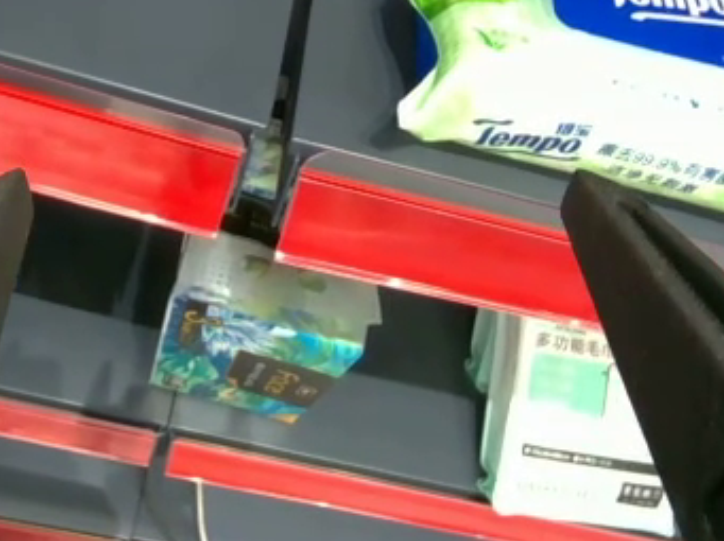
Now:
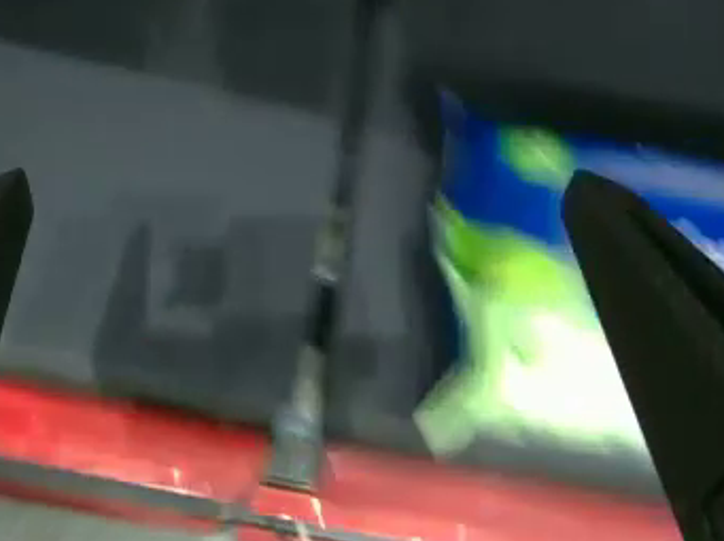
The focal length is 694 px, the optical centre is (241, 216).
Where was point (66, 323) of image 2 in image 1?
[41, 31]
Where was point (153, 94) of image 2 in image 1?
out of view
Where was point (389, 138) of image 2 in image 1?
out of view
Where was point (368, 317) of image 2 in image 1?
[338, 69]
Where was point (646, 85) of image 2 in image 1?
out of view
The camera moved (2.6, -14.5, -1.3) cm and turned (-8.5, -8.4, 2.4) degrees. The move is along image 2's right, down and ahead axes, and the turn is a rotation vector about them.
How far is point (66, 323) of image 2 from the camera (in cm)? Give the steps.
In image 1: (41, 31)
Lens distortion: small
With the camera's turn undone = (41, 31) rotated by (8.5, 8.4, -2.4) degrees = (131, -70)
Parallax in y = -70 - 323 = -393 px
Pixels from centre = -70 - 216 = -286 px
Depth = (focal length × move down - pixels from centre × move ahead) / parallax = (694 × (-14.5) - (-286) × (-1.3)) / (-393) = (-10063 - 371.8) / (-393) = -10434.8 / (-393) = 26.6 cm
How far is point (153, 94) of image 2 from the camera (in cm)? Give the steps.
In image 1: out of view, so can't triangulate
Estimated depth ≈ 30.6 cm
